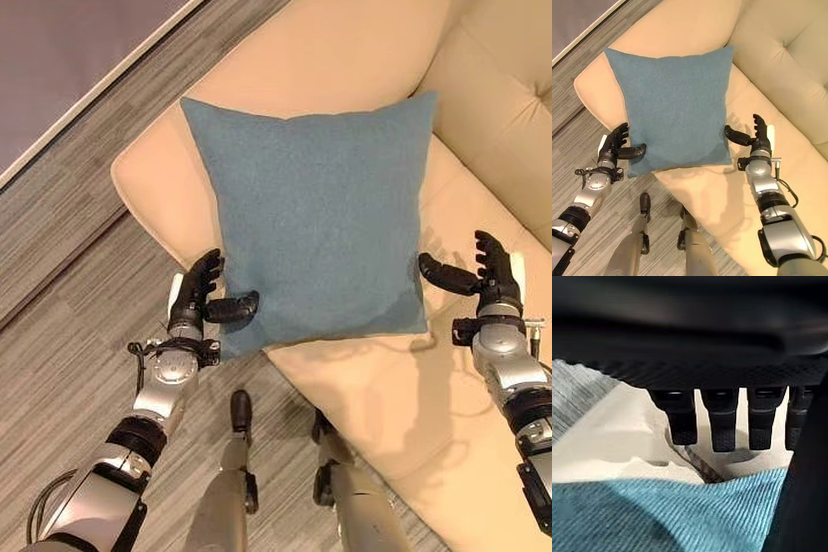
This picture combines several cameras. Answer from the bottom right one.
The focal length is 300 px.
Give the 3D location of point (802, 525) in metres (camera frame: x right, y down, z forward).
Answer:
(0.028, 0.028, 0.071)

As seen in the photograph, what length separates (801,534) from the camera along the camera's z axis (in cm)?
7.2

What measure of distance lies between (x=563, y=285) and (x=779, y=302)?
0.039 m

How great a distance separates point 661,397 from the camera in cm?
11.7

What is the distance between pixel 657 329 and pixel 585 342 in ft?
0.057

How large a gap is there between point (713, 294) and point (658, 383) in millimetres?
42

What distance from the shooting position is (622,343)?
7.0 centimetres

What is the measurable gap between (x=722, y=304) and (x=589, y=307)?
2.6 centimetres

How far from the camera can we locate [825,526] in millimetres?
65

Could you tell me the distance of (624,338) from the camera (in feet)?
0.226

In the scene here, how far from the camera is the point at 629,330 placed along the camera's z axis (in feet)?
0.219

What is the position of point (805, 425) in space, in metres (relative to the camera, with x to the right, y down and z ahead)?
(0.029, 0.003, 0.073)

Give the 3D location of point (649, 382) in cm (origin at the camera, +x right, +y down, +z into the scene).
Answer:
(-1.1, -0.9, 9.3)

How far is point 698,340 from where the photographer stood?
0.066 meters

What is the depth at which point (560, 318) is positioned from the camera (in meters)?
0.067

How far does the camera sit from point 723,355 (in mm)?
72
